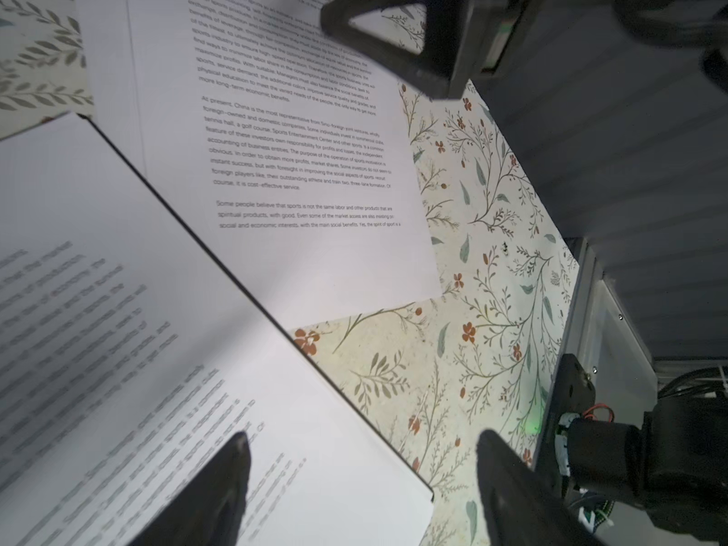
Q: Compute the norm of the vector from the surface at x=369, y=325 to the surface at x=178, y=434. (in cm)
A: Approximately 12.7 cm
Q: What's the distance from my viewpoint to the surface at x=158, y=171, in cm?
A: Approximately 16.6 cm
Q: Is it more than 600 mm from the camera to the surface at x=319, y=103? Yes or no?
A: No
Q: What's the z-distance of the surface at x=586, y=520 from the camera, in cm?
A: Approximately 31.8 cm
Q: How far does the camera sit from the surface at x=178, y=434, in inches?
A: Approximately 5.8 in
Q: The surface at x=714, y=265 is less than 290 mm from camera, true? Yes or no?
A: No
